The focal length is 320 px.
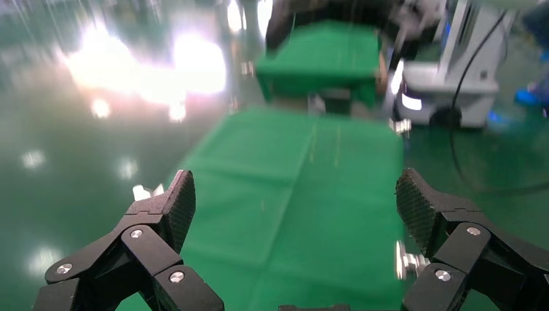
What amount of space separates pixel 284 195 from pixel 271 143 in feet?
0.736

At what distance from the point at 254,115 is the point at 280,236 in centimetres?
53.2

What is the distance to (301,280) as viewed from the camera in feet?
1.973

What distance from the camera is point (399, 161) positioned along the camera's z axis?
899 millimetres

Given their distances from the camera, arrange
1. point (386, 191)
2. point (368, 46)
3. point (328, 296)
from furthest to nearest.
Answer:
point (368, 46) → point (386, 191) → point (328, 296)

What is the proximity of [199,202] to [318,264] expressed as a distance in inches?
12.63

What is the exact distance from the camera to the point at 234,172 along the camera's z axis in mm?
861

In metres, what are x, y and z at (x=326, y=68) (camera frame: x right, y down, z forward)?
(0.242, -0.402, 1.481)

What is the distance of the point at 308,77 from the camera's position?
150.2 cm

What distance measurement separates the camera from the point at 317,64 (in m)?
1.526

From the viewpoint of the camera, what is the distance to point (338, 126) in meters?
1.051

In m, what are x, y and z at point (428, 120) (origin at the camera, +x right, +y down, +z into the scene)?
(1.095, -0.248, 2.247)

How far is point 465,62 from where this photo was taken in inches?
78.36

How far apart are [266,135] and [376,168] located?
1.141 feet

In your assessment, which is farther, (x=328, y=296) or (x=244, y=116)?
(x=244, y=116)

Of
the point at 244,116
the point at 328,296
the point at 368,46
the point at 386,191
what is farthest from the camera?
the point at 368,46

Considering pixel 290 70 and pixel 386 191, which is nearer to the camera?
pixel 386 191

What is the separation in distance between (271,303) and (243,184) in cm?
32.8

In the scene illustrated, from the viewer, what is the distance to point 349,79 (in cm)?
145.9

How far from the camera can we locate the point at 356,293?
1.910ft

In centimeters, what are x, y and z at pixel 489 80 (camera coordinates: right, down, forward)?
(137.6, -47.9, 201.6)

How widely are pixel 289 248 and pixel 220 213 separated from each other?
0.186m

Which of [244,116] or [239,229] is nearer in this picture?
[239,229]
